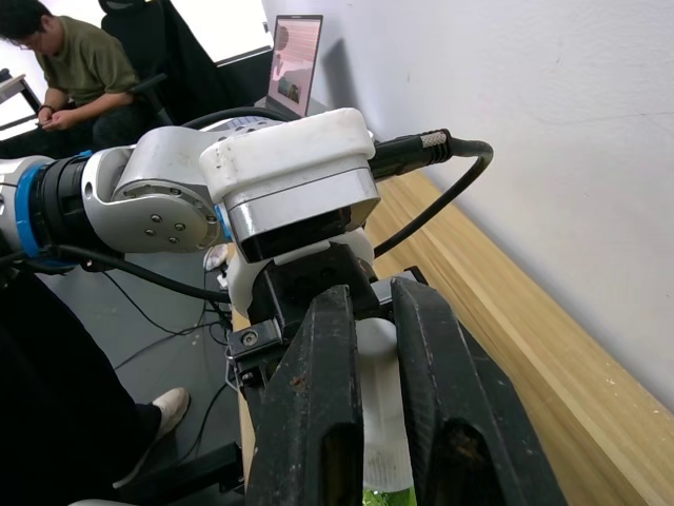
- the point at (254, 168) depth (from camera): 4.1in
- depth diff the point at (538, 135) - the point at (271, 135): 9.6in
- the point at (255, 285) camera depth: 6.2in
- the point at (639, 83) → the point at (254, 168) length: 10.1in
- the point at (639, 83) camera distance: 9.6in
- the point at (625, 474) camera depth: 10.1in
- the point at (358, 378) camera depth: 2.6in
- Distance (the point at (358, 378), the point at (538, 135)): 13.9in
